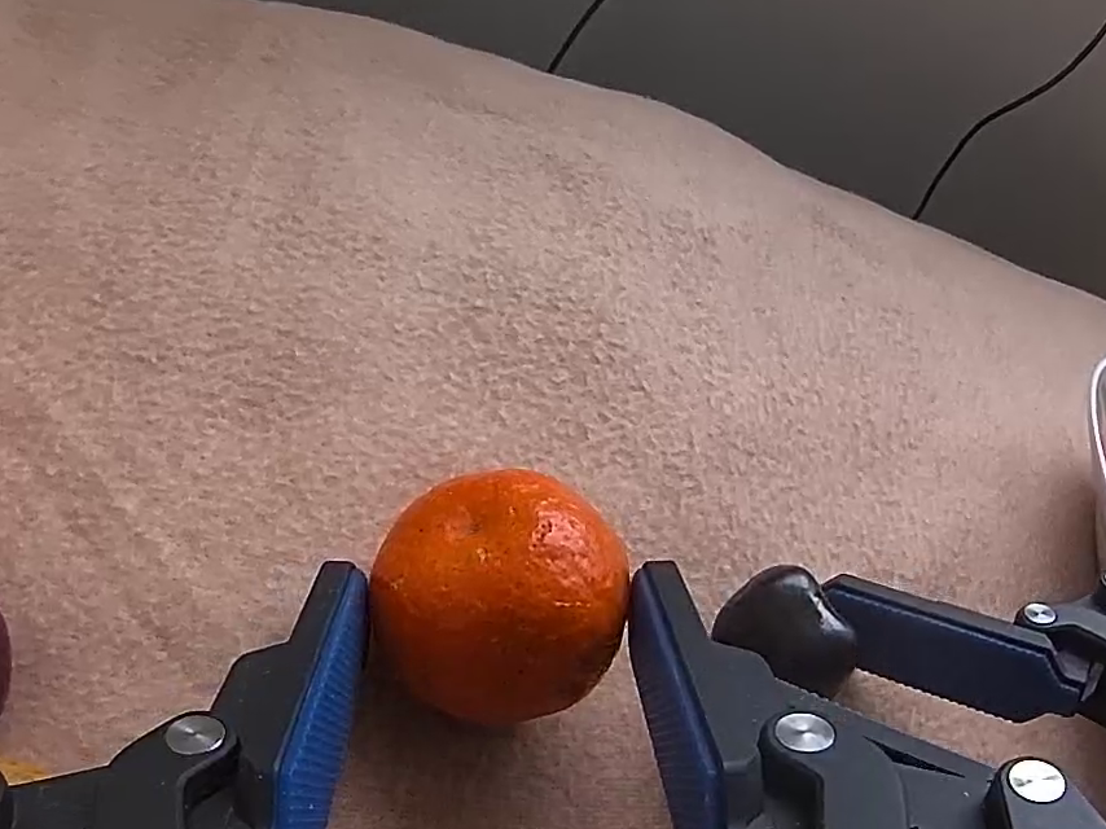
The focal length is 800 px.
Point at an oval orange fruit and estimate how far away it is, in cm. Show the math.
Location: (497, 578)
Opposite edges: (371, 597), (627, 597)
Size in the image = 627 - 371 = 256 px
Real size: about 3.7 cm
Depth = focal length * real size / size in the image = 800 * 3.7 / 256 = 11.6 cm
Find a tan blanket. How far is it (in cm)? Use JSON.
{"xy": [101, 297], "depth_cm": 14.5}
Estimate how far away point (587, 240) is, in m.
0.199
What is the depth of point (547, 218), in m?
0.202
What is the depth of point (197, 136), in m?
0.181
